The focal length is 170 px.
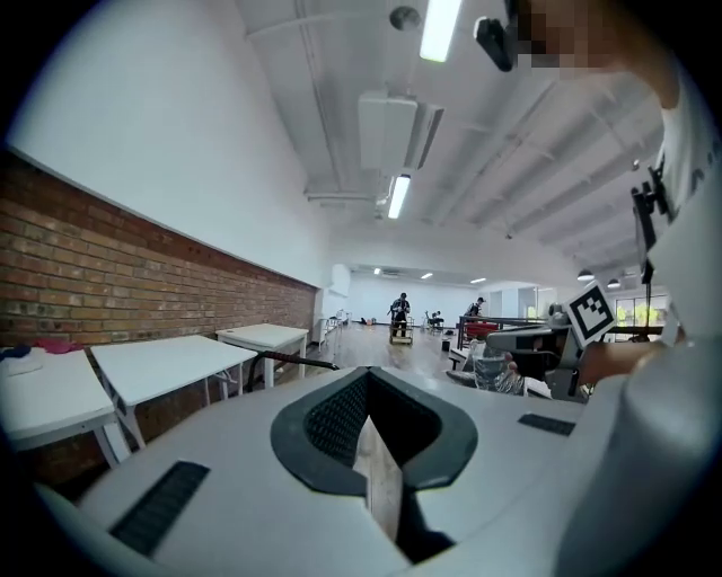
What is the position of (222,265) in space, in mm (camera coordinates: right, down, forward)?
(-1212, -196, 1222)

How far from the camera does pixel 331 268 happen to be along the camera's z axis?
164.33 inches

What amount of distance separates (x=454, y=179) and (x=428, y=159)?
71.6 cm

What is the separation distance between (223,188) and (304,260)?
1.84m

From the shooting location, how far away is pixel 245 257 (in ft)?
4.46

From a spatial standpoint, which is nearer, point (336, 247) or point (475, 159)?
point (475, 159)

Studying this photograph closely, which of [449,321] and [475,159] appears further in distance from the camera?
[449,321]

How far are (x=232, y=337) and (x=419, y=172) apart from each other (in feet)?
11.37

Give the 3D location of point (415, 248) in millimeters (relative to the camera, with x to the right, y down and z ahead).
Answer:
(1309, -992, 4106)

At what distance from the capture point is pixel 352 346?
4236mm

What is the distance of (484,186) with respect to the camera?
2.66 m

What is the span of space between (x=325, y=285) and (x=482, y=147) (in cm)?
409.0

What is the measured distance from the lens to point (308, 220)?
2.75m

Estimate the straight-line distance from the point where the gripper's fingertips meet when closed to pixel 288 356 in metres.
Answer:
0.81

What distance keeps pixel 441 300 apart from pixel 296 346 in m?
4.92

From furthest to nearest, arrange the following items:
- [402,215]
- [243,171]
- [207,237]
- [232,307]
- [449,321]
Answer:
[449,321]
[402,215]
[232,307]
[243,171]
[207,237]

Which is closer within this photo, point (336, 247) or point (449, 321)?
point (336, 247)

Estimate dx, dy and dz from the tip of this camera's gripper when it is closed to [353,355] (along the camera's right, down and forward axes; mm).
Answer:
(-215, 1397, 3390)

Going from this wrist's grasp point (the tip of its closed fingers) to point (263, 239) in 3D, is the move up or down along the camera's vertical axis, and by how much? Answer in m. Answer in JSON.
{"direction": "up", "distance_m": 0.562}

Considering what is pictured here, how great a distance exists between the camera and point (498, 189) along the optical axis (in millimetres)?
2648

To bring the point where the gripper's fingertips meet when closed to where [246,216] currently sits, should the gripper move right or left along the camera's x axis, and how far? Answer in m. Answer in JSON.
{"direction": "left", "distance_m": 1.052}

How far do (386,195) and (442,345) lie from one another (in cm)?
415.3

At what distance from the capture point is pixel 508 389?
110.7 cm

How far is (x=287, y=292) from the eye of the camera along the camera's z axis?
2545 mm

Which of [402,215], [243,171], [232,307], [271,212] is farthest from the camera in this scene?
[402,215]

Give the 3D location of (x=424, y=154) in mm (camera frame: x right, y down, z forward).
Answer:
(694, -1511, 1580)

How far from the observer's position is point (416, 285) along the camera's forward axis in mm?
5903
